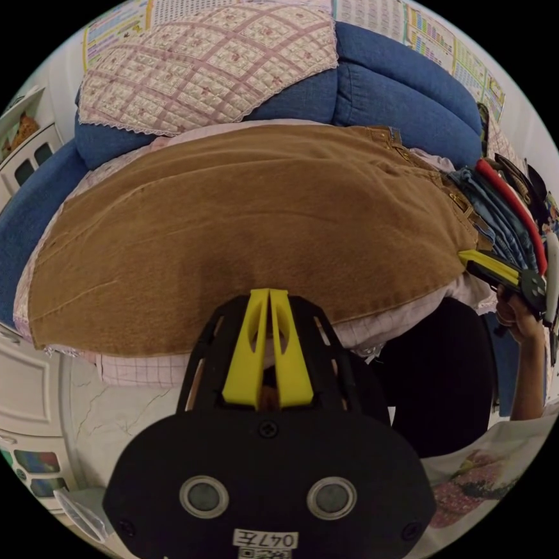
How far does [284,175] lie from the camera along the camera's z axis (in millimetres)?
178

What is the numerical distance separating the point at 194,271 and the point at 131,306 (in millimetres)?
63

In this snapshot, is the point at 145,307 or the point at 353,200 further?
the point at 353,200

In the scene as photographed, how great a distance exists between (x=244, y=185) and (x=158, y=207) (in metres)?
0.093

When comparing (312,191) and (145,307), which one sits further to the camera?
(312,191)

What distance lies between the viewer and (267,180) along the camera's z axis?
0.174m

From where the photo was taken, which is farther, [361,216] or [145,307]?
[361,216]

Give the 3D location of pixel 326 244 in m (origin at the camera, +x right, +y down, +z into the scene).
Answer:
(0.041, -0.031, 0.153)

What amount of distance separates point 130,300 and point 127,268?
0.107 ft

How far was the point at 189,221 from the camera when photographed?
5.92 inches

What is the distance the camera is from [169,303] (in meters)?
0.122

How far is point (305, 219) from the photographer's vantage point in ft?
0.529

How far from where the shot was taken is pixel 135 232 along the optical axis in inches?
5.67

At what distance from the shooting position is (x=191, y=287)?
5.05 inches

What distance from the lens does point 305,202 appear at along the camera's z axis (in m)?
0.169

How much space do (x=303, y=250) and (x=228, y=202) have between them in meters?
0.085

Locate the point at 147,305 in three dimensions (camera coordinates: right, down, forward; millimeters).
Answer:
(-105, 19, 119)

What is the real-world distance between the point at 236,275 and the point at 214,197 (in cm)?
8.8

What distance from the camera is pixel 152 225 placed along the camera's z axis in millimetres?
147

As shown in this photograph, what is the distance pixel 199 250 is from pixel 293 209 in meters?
0.092

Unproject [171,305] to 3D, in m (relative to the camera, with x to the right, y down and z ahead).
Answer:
(-0.082, 0.019, 0.121)
